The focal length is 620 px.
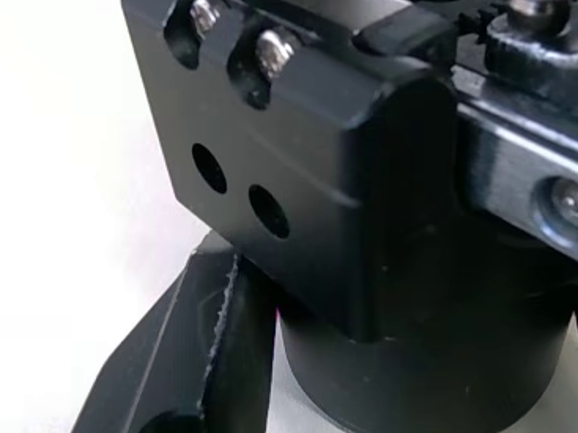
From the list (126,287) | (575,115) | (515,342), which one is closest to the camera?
(575,115)

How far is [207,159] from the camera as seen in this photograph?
0.224 feet

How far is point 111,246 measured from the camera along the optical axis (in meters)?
0.13

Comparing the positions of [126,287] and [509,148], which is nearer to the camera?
[509,148]

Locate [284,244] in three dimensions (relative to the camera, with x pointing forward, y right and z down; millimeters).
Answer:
(61, 0, 3)

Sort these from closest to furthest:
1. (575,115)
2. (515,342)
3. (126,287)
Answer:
(575,115), (515,342), (126,287)

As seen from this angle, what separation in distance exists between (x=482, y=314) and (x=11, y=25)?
179 millimetres

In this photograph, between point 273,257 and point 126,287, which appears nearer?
point 273,257

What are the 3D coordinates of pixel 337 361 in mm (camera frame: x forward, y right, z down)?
(78, 6, 18)

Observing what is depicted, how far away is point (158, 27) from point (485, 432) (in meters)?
0.07

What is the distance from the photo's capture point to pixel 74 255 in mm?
125

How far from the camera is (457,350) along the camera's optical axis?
0.07 m

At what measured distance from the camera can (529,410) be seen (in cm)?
9.3

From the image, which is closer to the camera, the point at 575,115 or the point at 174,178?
the point at 575,115

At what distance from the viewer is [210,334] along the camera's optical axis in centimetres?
6.6

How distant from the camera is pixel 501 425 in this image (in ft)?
0.30

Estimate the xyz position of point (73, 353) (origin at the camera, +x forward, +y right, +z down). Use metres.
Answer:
(0.110, -0.036, 0.023)

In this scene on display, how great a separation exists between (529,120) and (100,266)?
0.306 ft

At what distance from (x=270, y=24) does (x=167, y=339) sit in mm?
33

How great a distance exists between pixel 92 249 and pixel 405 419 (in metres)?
0.07

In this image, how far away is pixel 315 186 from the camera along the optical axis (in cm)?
5.4

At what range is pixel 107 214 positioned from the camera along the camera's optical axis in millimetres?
132

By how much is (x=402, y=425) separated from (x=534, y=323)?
0.02 m
